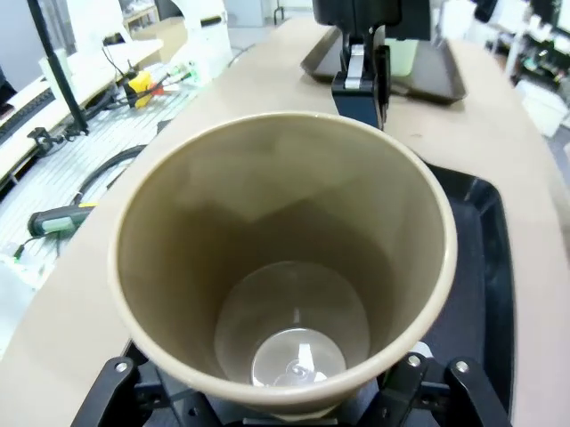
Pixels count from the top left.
### Report the point-to-point distance between point (373, 90) and point (419, 255). Report lengths in inches.
5.0 in

### Now determine: point (134, 94) or point (318, 291), which is farther from the camera?
point (134, 94)

### Need to know how much deeper point (373, 90) is than point (419, 255). Report lengths in inches.
3.5 in

